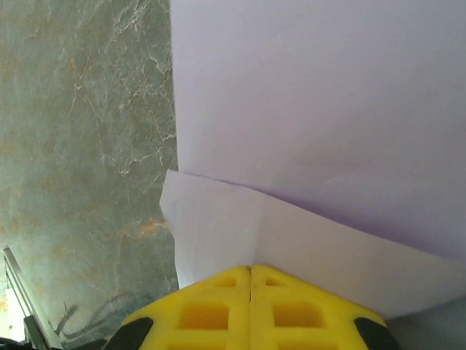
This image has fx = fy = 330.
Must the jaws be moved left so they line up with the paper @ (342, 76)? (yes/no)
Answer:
No
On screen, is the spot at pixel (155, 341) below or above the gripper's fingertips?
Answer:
Below
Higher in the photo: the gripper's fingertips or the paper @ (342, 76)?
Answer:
The paper @ (342, 76)
